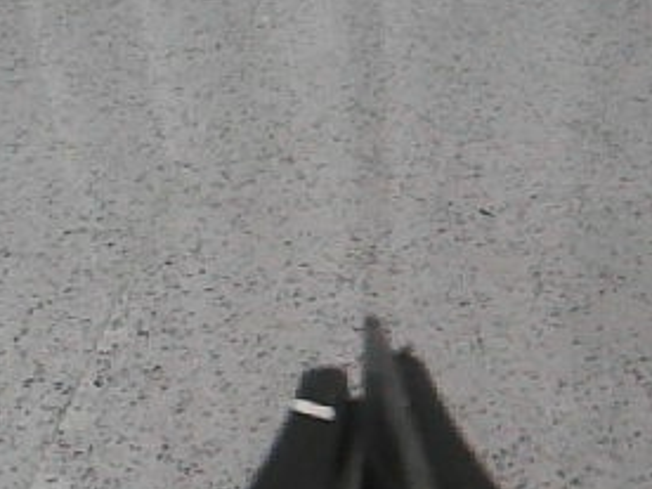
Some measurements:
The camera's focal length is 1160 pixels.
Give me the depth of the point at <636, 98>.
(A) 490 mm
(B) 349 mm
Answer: (A) 490 mm
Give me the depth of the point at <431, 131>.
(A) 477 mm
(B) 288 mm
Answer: (A) 477 mm
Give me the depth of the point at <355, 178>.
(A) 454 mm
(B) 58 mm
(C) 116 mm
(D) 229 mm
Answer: (A) 454 mm
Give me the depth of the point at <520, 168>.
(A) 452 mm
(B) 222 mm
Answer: (A) 452 mm
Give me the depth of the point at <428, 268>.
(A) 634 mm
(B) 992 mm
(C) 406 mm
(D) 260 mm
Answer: (C) 406 mm
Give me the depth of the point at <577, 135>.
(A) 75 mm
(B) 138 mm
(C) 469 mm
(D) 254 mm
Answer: (C) 469 mm
